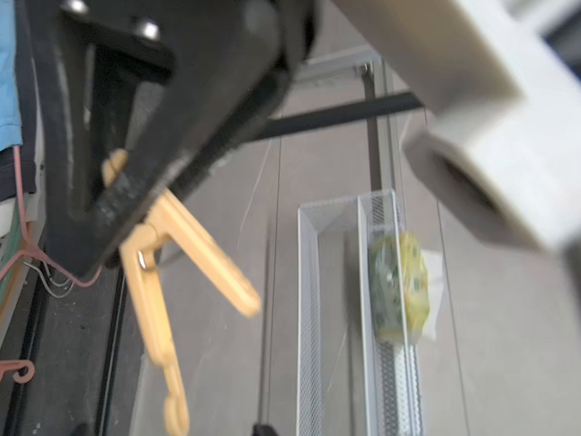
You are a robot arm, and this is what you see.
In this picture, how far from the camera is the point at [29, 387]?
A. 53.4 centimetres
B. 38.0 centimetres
B. 38.0 centimetres
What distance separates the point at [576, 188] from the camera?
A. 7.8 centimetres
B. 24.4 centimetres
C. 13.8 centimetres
A. 7.8 centimetres
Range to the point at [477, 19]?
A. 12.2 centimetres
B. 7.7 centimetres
B. 7.7 centimetres
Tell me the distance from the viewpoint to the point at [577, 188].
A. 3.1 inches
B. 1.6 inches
A. 3.1 inches
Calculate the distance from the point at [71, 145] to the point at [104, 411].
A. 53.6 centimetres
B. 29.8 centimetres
A. 53.6 centimetres
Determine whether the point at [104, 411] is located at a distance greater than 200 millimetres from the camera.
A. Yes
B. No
A. Yes
